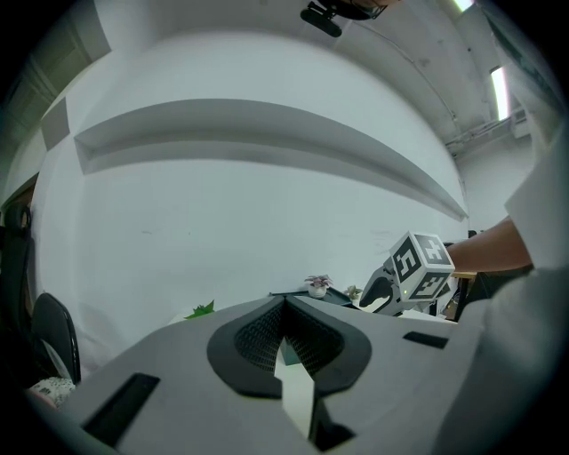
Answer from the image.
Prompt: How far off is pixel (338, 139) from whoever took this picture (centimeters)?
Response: 53.6 centimeters from the camera.

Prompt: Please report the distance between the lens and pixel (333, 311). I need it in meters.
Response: Looks like 0.078 meters.

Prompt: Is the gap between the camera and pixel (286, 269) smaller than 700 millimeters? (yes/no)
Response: yes

